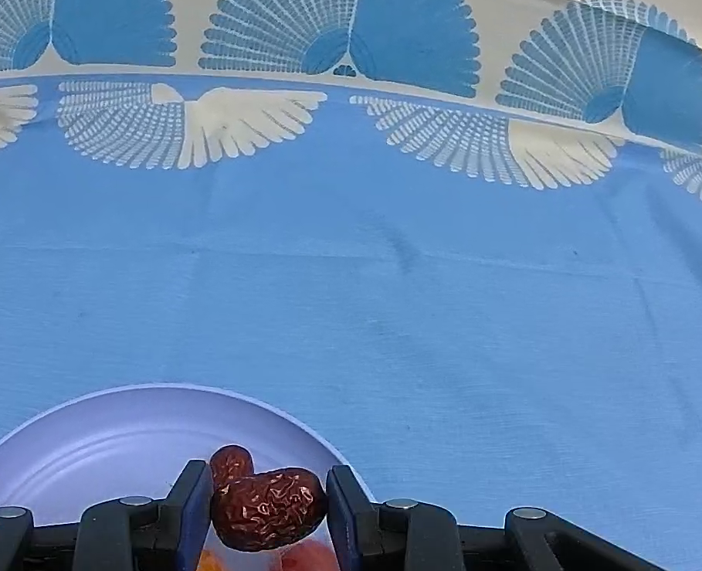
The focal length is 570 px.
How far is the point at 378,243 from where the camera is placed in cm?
39.6

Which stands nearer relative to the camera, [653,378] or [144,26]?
[653,378]

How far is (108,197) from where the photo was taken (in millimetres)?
423

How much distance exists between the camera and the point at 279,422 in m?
0.25

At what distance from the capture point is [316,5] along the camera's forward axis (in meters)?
0.52

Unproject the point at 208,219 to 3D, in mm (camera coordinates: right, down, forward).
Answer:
(-102, -48, 406)

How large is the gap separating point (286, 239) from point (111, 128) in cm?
24.3

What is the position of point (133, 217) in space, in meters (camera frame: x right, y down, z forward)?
(-0.160, -0.053, 0.405)

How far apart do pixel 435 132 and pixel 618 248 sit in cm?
19.8

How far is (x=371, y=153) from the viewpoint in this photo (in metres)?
0.49

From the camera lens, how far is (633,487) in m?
0.26

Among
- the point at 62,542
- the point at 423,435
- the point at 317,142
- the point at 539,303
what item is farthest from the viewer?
the point at 317,142

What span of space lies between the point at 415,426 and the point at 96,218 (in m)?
0.28

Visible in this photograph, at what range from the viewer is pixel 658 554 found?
0.23m

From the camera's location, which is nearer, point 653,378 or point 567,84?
point 653,378

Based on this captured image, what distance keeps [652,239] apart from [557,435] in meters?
0.24

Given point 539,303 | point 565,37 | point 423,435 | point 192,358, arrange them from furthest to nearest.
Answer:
point 565,37, point 539,303, point 192,358, point 423,435

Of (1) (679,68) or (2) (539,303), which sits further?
(1) (679,68)

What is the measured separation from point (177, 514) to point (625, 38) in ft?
2.05

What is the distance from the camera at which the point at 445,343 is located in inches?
13.06

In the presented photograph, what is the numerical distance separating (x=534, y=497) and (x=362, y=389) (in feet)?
0.35

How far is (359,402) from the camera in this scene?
0.30 meters

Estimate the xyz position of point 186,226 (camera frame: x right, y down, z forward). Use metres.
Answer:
(-0.116, -0.043, 0.398)
